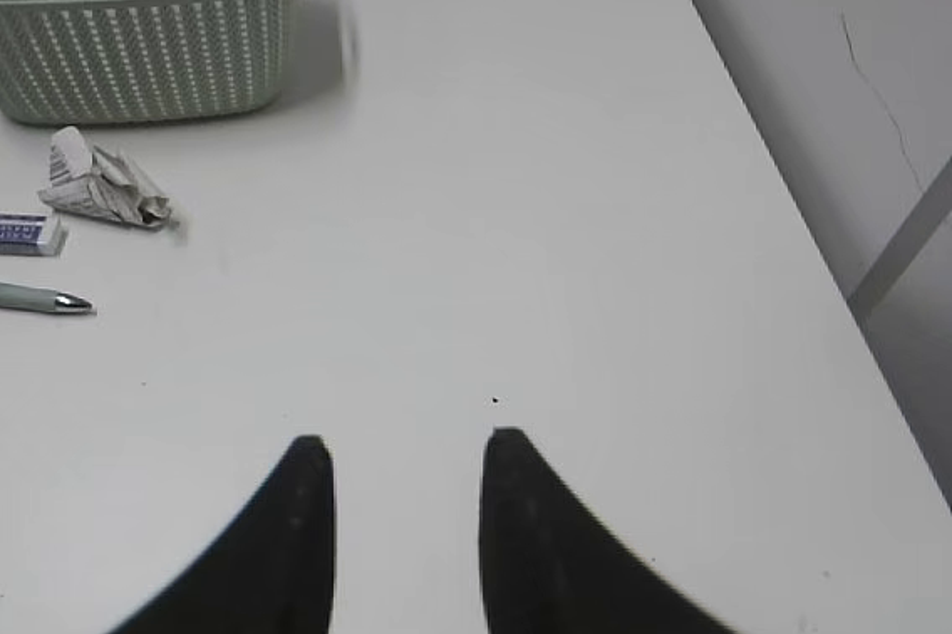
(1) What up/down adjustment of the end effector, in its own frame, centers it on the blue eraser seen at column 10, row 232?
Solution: Shift 6.2cm down.
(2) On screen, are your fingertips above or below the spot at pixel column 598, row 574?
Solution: The fingertips appear above the spot at pixel column 598, row 574 in the photo.
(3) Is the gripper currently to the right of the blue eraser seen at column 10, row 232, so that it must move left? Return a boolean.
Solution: true
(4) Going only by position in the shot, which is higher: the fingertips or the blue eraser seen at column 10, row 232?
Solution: The blue eraser seen at column 10, row 232 is higher in the shot.
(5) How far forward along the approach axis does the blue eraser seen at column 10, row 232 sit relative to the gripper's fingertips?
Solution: Something like 32.0cm.
